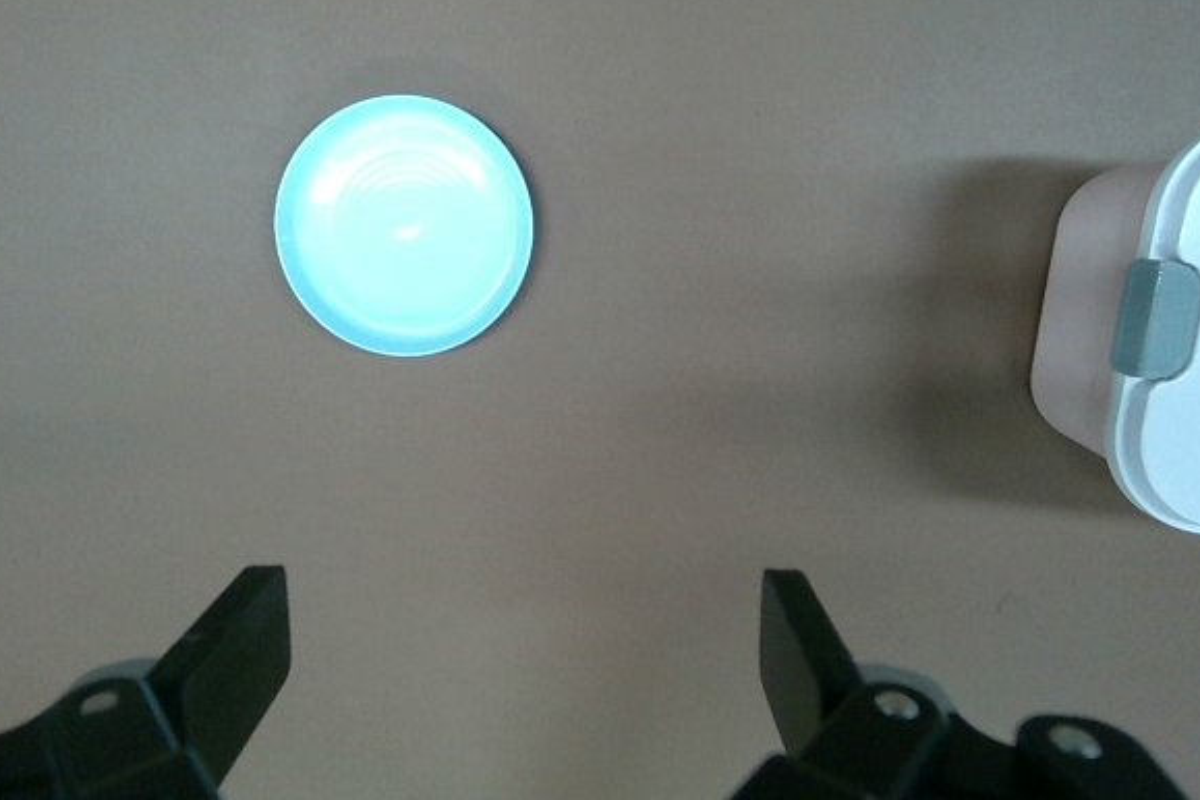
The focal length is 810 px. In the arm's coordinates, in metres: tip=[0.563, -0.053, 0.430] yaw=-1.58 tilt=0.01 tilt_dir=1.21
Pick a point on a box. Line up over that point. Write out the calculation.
Box: at (1169, 367)
Spot straight below the gripper: (568, 345)
Error right in the picture ~ 0.333 m
Error up in the picture ~ 0.001 m
Picture right, in the arm's axes = (cos(yaw), sin(yaw)) = (cos(-1.58), sin(-1.58)) = (-0.009, -1.000)
Picture up, in the arm's axes = (-sin(yaw), cos(yaw)) = (1.000, -0.009)
Move = error right * picture right + error up * picture up = 0.333 * (-0.009, -1.000) + 0.001 * (1.000, -0.009) = (-0.002, -0.333) m
Target = tip + move = (0.563, -0.053) + (-0.002, -0.333) = (0.561, -0.386) m
Distance to move = sqrt((-0.002)**2 + (-0.333)**2) = 0.333 m
Lined up already (within 0.02 m)? 0.333 >= 0.02, so no
